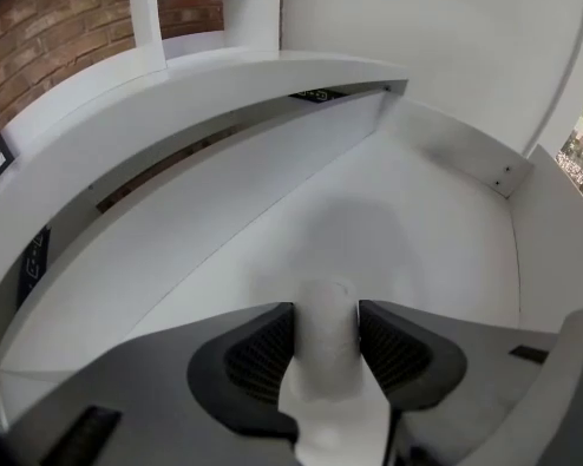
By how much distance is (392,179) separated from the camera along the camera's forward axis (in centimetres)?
20.0

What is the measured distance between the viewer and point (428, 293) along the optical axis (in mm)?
126

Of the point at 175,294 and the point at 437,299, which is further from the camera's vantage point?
the point at 175,294

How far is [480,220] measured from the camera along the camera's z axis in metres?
0.153

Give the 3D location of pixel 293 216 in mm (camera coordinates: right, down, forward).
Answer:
(2, -17, 182)

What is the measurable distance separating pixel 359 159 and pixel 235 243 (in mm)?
194

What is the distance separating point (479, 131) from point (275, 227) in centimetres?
32.5

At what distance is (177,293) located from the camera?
0.495 ft

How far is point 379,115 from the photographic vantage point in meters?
0.242

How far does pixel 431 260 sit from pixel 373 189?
0.104m

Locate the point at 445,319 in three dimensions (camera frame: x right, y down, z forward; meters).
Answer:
(0.060, 0.038, 0.053)

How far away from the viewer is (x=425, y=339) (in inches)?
1.85

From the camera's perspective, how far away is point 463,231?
0.149m

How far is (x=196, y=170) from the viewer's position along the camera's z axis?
11.5cm

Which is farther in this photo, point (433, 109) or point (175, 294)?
point (433, 109)

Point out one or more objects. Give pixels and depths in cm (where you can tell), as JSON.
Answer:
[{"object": "small white cylinder", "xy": [328, 332], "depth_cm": 8.9}, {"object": "brick wall", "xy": [53, 39]}]

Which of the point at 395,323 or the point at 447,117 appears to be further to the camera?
the point at 447,117

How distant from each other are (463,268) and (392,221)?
0.300 feet
